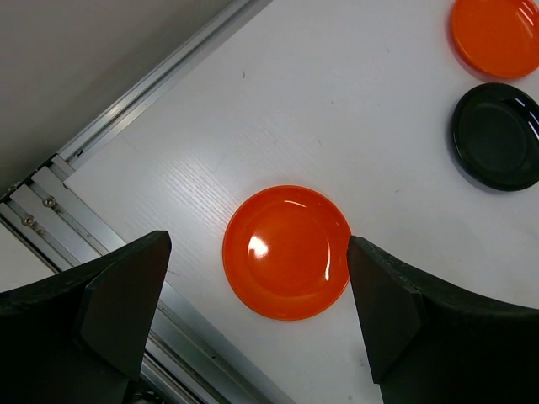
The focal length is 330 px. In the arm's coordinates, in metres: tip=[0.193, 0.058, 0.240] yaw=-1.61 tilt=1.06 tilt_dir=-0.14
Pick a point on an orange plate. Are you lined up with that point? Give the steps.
Orange plate: pixel (285, 244)
Going straight down, the gripper lands at: (231, 253)
Error right in the picture ≈ 0.061 m
Error up in the picture ≈ 0.011 m
Picture right, in the arm's axes = (cos(yaw), sin(yaw)) = (cos(-1.61), sin(-1.61)) = (-0.039, -0.999)
Picture up, in the arm's axes = (-sin(yaw), cos(yaw)) = (0.999, -0.039)
Move = error right × picture right + error up × picture up = 0.061 × (-0.039, -0.999) + 0.011 × (0.999, -0.039) = (0.009, -0.061) m
New position = tip + move = (0.193, 0.058) + (0.009, -0.061) = (0.202, -0.003) m
Distance to move = √(0.009² + (-0.061)²) = 0.062 m
Lined up (within 0.02 m)? 0.062 ≥ 0.02, so no
